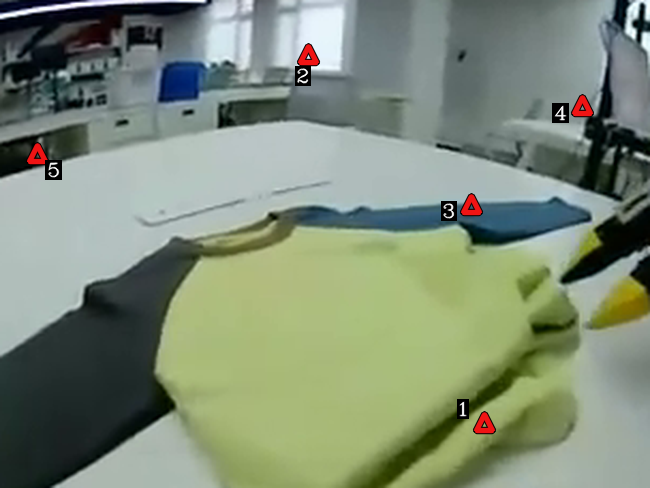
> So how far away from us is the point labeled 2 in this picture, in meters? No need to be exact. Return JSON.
{"result_m": 5.8}
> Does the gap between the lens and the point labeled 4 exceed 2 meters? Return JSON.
{"result": true}
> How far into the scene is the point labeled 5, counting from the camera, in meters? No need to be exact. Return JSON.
{"result_m": 2.8}
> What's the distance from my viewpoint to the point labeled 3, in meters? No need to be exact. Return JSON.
{"result_m": 0.6}
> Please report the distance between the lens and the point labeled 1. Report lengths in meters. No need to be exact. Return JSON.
{"result_m": 0.2}
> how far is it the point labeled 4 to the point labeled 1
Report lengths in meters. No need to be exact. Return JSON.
{"result_m": 5.2}
